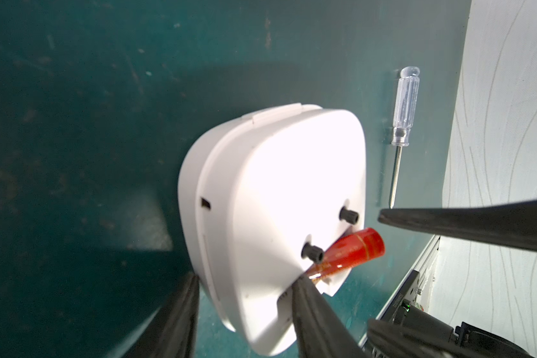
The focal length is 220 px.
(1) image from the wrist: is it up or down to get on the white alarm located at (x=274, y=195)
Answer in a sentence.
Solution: Aiming the end effector at the white alarm located at (x=274, y=195) requires, in the camera image, a move up.
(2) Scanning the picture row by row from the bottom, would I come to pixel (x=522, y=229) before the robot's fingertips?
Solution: No.
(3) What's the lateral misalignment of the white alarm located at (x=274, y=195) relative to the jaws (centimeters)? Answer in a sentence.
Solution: To be in line with the white alarm located at (x=274, y=195), the fingertips should slide 1.0 centimeters to the right.
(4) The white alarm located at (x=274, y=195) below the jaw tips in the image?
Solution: No.
